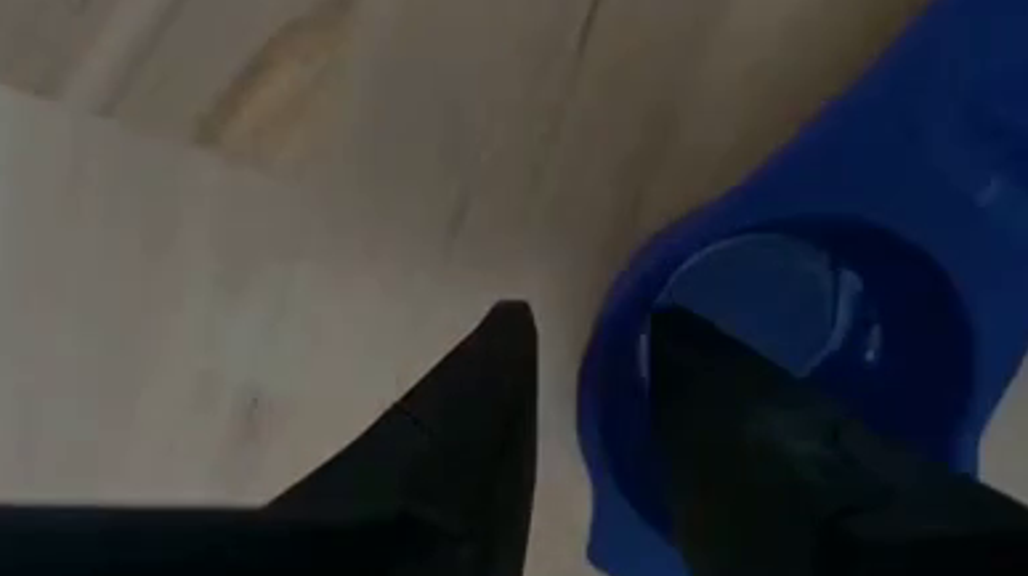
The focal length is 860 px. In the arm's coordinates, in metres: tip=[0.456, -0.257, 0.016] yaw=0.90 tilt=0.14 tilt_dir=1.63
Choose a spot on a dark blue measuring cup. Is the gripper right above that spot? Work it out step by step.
Dark blue measuring cup: at (949, 224)
Spot straight below the gripper: (603, 346)
Offset right in the picture ≈ 0.043 m
Offset up in the picture ≈ 0.016 m
Picture right, in the arm's axes = (cos(yaw), sin(yaw)) = (cos(0.90), sin(0.90)) = (0.622, 0.783)
Picture up, in the arm's axes = (-sin(yaw), cos(yaw)) = (-0.783, 0.622)
Move = offset right × picture right + offset up × picture up = 0.043 × (0.622, 0.783) + 0.016 × (-0.783, 0.622) = (0.014, 0.044) m
New position = tip + move = (0.456, -0.257) + (0.014, 0.044) = (0.470, -0.213) m
Distance to move = √(0.014² + 0.044²) = 0.046 m
Lined up (within 0.02 m)? 0.046 ≥ 0.02, so no
